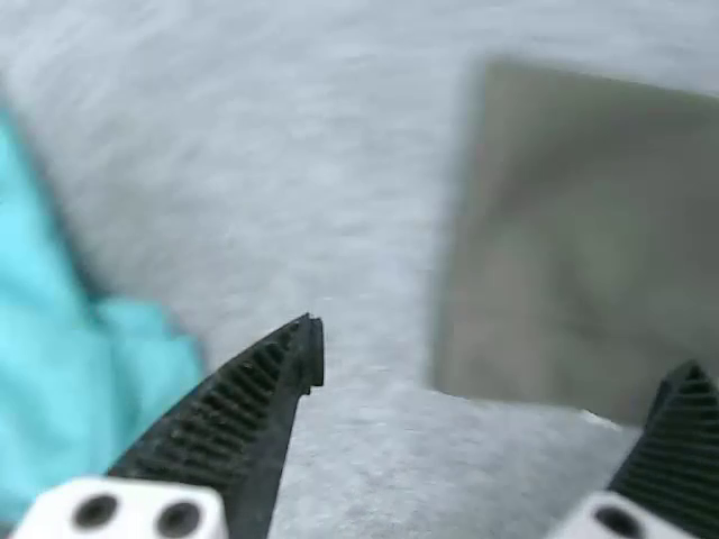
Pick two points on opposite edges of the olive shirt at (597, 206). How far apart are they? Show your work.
Real size ≈ 15.8 cm
Edge pixels: (564, 405), (619, 80)
Size in the image = √((619 − 564)² + (405 − 80)²) = 330 px
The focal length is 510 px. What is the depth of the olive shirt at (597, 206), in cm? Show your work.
Depth = focal length × real size ÷ size in the image = 510 × 15.8 ÷ 330 = 24.4 cm
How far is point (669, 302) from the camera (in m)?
0.25
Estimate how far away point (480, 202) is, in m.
0.24
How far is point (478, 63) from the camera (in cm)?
22.9
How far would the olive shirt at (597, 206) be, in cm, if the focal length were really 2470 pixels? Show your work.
Depth = focal length × real size ÷ size in the image = 2470 × 15.8 ÷ 330 = 118.3 cm
